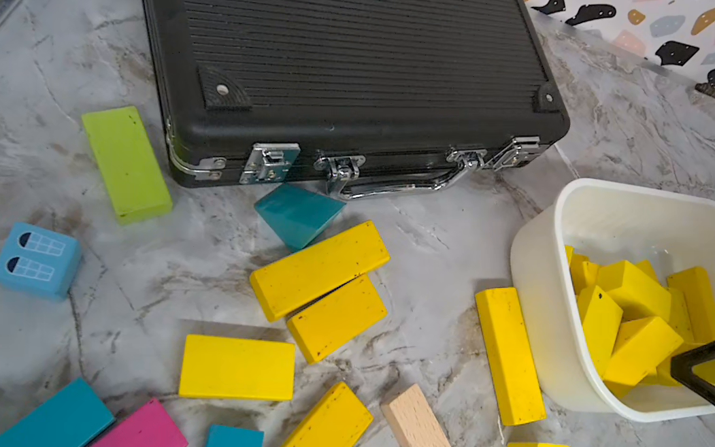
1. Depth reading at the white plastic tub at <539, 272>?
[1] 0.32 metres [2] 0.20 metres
[1]
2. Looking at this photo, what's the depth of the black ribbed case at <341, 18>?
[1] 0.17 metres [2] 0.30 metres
[2]
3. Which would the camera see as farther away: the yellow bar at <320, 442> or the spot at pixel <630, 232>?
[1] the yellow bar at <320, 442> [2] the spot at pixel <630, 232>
[2]
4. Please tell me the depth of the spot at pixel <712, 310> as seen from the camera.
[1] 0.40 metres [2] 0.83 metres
[1]
